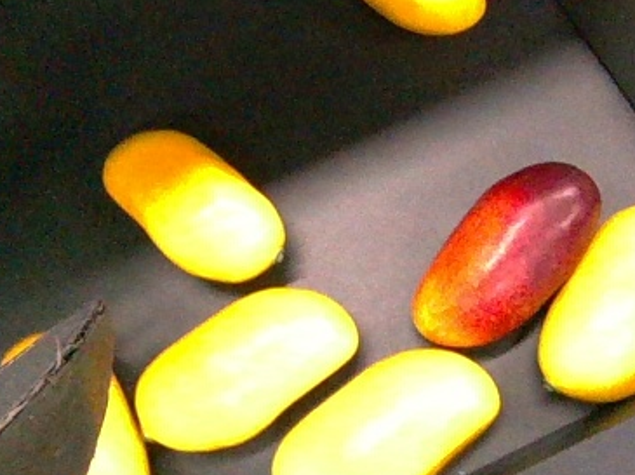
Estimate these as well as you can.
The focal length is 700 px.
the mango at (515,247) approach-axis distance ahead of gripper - 20.7 centimetres.
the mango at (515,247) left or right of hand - Right.
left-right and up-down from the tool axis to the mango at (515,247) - Right by 8.0 centimetres and down by 13.7 centimetres.
